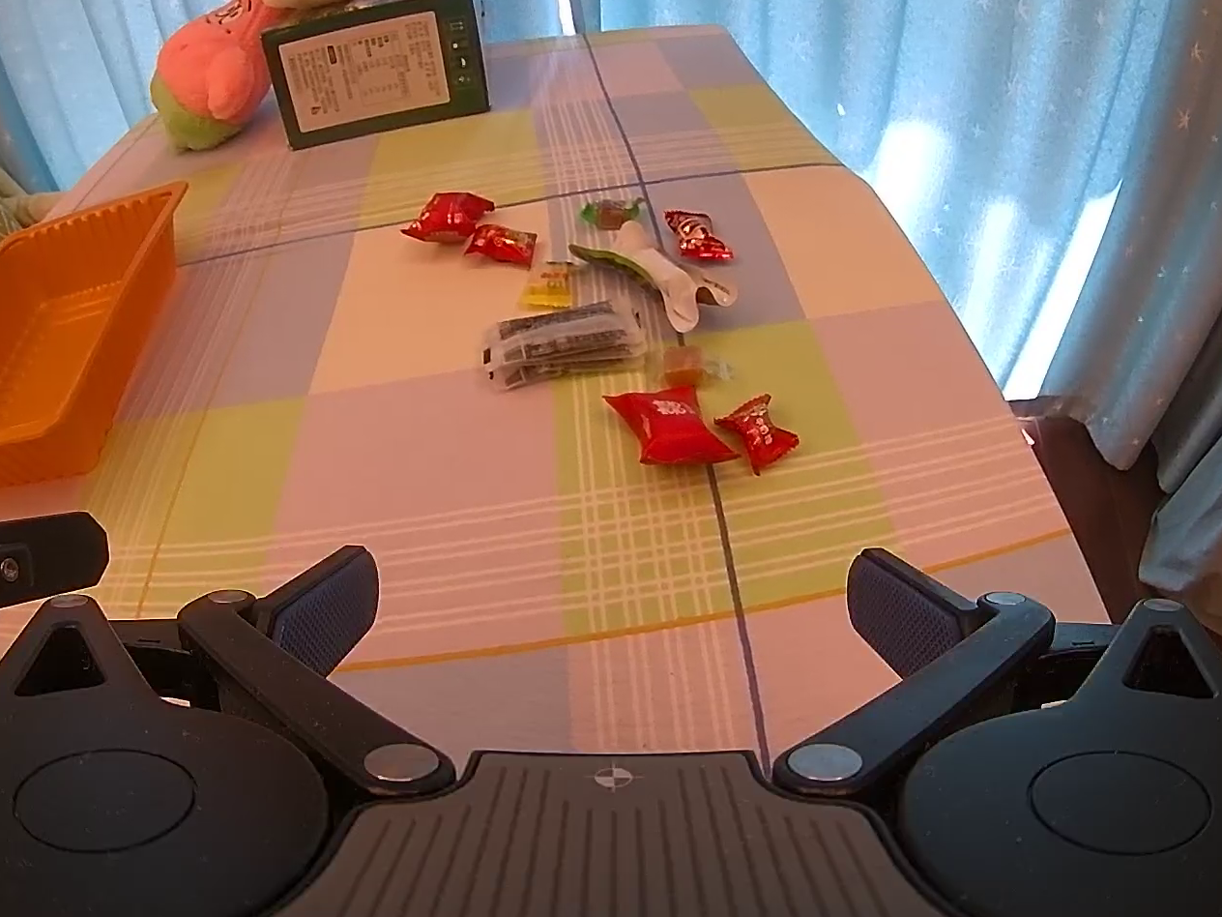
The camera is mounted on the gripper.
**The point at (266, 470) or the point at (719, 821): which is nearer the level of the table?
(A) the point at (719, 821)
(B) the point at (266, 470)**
(B) the point at (266, 470)

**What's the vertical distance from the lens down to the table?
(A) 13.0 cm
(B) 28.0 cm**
(B) 28.0 cm

